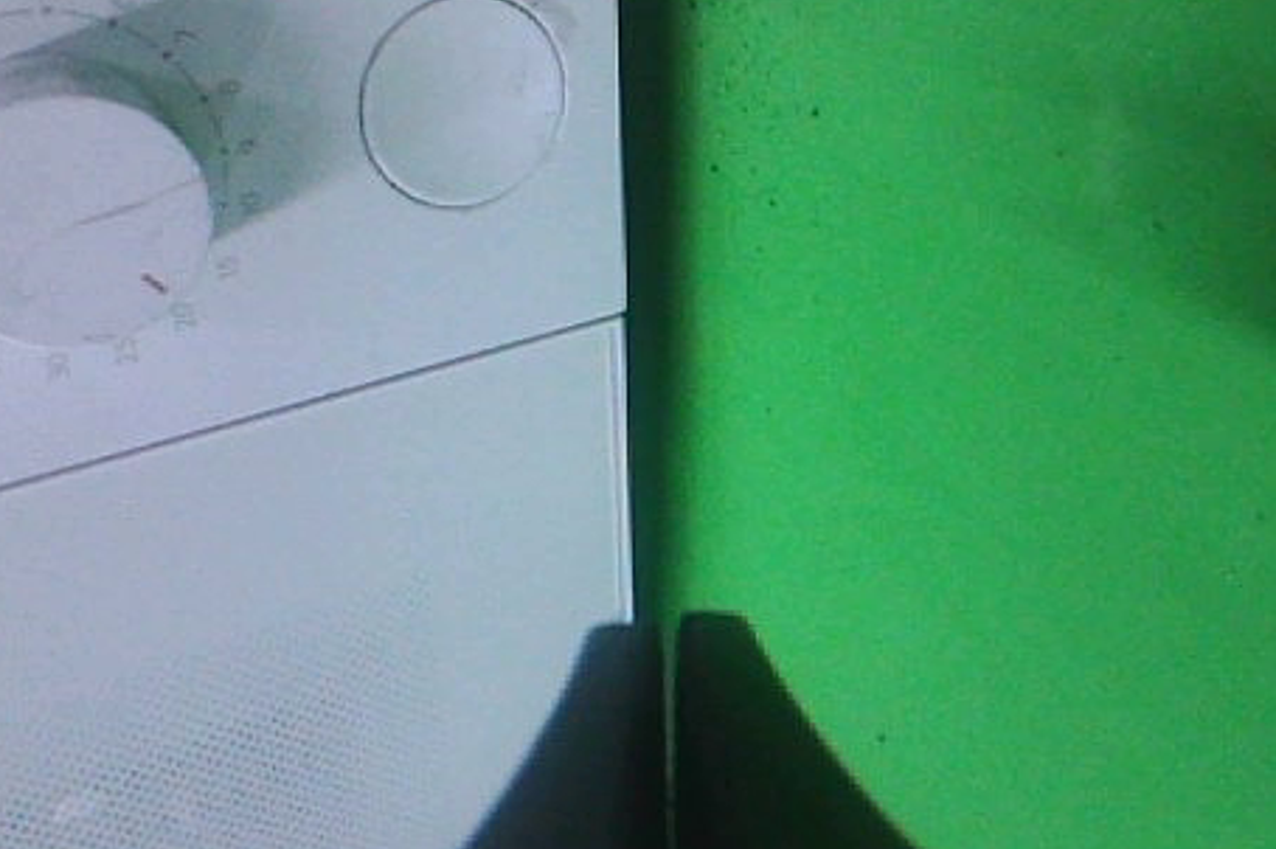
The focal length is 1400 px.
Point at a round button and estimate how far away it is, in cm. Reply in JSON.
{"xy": [462, 96], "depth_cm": 21.9}
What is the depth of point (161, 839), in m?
0.263
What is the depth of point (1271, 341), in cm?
14.1
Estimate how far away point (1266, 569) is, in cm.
14.6
